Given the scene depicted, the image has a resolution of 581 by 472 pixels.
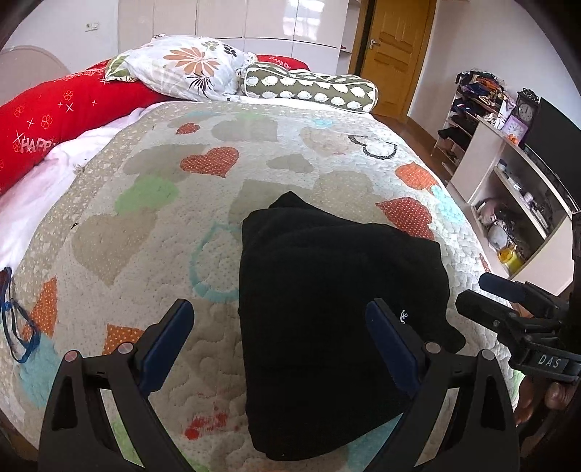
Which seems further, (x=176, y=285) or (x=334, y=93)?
(x=334, y=93)

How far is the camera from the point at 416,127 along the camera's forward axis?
2.207m

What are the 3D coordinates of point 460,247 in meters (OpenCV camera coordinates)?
(0.267, 0.015, 0.250)

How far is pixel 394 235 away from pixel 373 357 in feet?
0.355

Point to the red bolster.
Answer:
(55, 113)

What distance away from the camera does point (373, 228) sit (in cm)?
17.9

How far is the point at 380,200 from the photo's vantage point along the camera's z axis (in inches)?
11.09

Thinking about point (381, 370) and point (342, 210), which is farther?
point (342, 210)

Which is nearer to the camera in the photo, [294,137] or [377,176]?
[377,176]

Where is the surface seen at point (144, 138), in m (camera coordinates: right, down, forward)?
(-0.265, -0.194, 0.350)

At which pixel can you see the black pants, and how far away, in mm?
(338, 312), 134 mm

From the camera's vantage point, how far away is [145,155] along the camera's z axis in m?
0.319

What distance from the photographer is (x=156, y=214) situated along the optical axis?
233 millimetres

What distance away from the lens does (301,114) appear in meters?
0.492

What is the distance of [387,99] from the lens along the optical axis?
2.188m

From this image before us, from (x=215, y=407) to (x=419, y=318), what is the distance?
16.8cm

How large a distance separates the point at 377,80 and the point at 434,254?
9.216 feet

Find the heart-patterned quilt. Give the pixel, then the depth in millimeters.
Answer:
[153, 232], 215 millimeters

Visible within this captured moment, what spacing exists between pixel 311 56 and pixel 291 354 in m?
2.169

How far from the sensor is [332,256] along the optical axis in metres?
0.160
